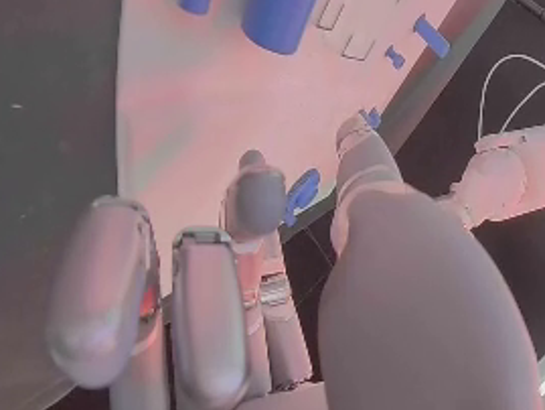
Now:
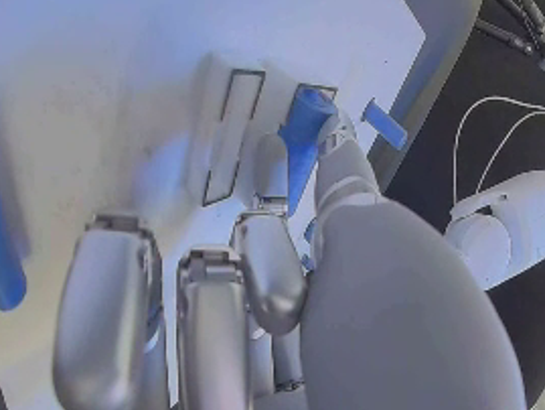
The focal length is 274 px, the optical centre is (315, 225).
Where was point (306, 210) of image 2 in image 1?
[361, 94]
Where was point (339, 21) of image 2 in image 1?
out of view
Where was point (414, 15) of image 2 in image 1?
out of view
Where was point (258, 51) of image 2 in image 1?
out of view
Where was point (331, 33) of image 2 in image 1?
out of view
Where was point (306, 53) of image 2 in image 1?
out of view
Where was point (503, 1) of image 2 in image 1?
out of view
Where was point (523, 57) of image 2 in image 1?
out of view
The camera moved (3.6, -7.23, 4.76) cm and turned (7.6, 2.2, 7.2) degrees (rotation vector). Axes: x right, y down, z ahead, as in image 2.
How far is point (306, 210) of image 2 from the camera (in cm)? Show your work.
Same point in image 1: (361, 94)
Lens distortion: too large to triangulate
Depth ≈ 26.4 cm
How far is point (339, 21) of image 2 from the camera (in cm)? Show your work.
Same point in image 1: out of view, so can't triangulate
Depth ≈ 14.3 cm
